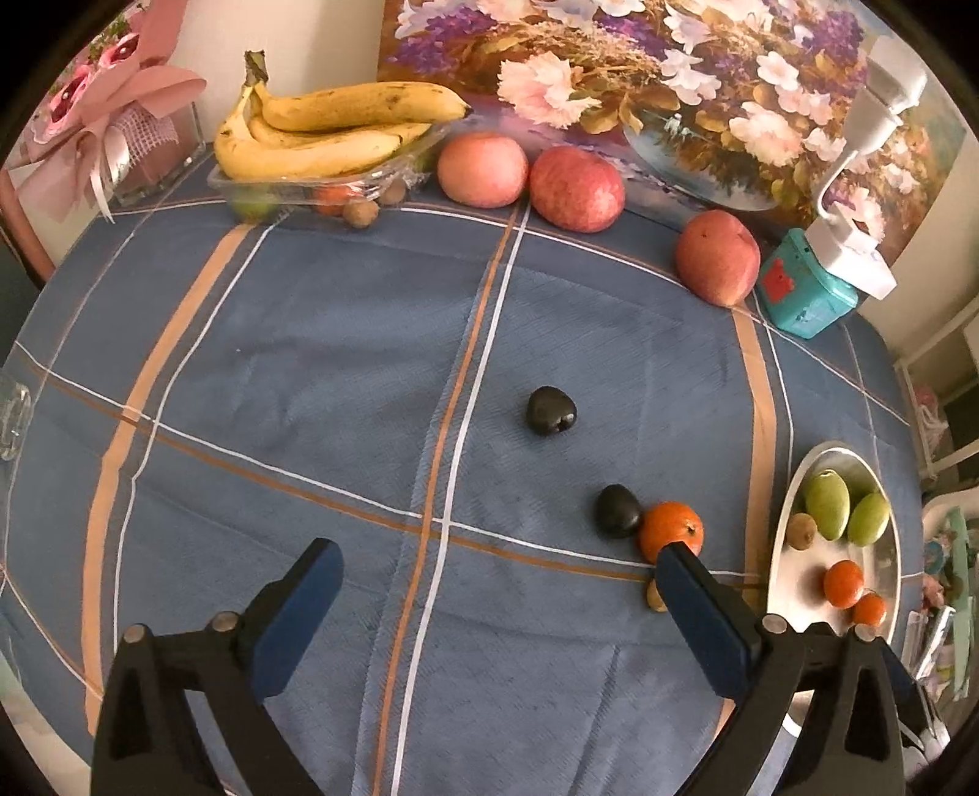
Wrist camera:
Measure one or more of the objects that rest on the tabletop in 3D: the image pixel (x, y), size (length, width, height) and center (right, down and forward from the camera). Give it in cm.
1. black plum: [618, 513]; [2.6, 2.1, 1.9]; [6.1, 5.6, 17.2] cm

